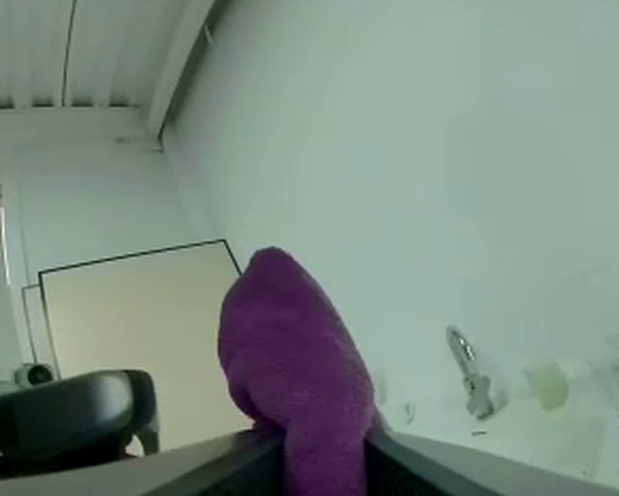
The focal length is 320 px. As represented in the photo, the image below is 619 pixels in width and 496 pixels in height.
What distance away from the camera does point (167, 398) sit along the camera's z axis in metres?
1.168

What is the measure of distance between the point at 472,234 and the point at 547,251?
0.599 ft

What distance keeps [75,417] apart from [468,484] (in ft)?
0.462

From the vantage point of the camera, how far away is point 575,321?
561 mm

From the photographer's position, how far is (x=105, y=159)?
1842 millimetres

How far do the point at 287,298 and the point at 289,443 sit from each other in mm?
48

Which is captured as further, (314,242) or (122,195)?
(122,195)

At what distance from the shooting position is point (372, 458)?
3.33 inches

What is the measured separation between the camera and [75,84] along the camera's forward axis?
1.609 metres

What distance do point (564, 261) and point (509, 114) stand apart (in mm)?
352

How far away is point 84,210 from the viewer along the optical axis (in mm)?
1644

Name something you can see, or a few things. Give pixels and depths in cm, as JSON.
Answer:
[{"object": "cloth", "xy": [297, 353], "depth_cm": 10.2}]

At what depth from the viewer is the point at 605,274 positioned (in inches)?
20.11

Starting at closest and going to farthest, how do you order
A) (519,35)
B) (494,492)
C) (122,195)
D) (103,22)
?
(494,492), (519,35), (103,22), (122,195)

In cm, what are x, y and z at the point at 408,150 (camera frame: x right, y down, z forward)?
(26.6, -26.8, 84.2)

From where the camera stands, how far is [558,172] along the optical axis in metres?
0.568

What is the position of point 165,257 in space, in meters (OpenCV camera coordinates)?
(-0.687, 0.040, 1.493)

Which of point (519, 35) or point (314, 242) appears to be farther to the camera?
point (314, 242)
